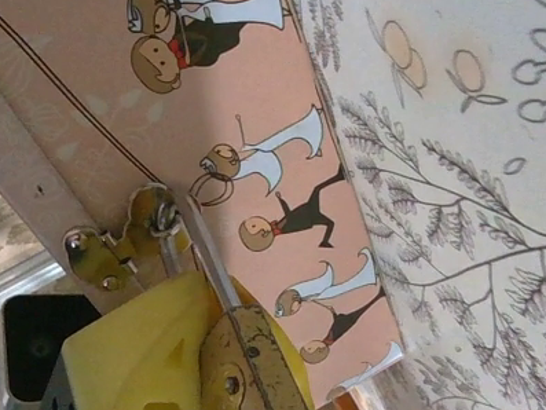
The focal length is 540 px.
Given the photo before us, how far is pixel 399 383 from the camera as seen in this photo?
0.27 metres

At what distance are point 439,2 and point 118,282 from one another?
0.10m

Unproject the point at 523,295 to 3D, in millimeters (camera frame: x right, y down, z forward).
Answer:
(47, 17, 99)

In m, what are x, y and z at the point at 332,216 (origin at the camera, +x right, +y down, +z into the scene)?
(0.019, 0.004, 0.170)

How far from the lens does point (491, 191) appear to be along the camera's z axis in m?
0.09

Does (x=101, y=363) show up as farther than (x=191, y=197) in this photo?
No

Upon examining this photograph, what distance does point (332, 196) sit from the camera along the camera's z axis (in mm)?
165

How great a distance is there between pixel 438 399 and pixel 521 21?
0.17 meters

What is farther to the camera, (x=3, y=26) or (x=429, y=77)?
(x=3, y=26)

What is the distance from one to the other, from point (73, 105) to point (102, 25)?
0.75 inches

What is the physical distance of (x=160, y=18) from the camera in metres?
0.12

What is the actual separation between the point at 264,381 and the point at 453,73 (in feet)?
0.21

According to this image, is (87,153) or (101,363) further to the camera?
(87,153)

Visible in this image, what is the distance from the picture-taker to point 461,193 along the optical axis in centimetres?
10.3

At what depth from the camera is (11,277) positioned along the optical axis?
874 mm

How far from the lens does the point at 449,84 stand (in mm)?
88

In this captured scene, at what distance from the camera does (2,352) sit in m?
0.18
